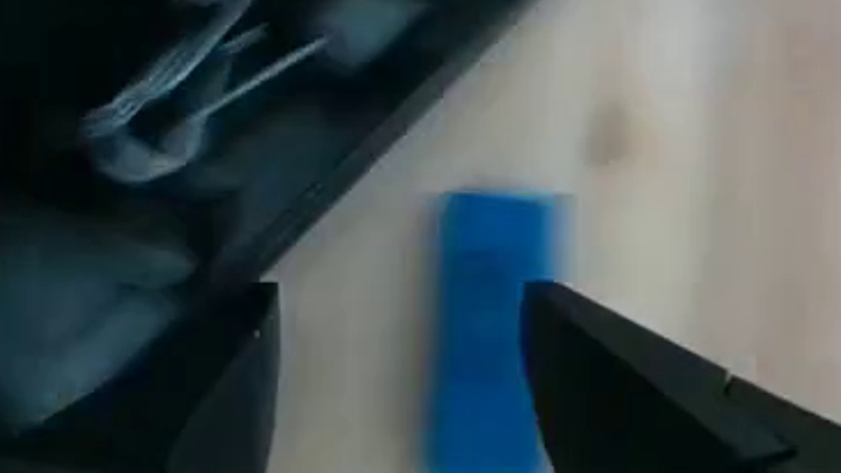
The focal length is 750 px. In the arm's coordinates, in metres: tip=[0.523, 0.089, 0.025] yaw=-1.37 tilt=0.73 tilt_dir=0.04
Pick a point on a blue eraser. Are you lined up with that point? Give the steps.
Blue eraser: at (490, 331)
Where the gripper would land, going straight down: (379, 343)
Offset right in the picture ≈ 0.018 m
Offset up in the picture ≈ 0.000 m
Picture right, in the arm's axes = (cos(yaw), sin(yaw)) = (cos(-1.37), sin(-1.37)) = (0.199, -0.980)
Picture up, in the arm's axes = (-sin(yaw), cos(yaw)) = (0.980, 0.199)
Move = offset right × picture right + offset up × picture up = 0.018 × (0.199, -0.980) + 0.000 × (0.980, 0.199) = (0.004, -0.018) m
New position = tip + move = (0.523, 0.089) + (0.004, -0.018) = (0.527, 0.071) m
Length of the move = √(0.004² + (-0.018)²) = 0.018 m
Lined up (within 0.02 m)? 0.018 < 0.02, so yes
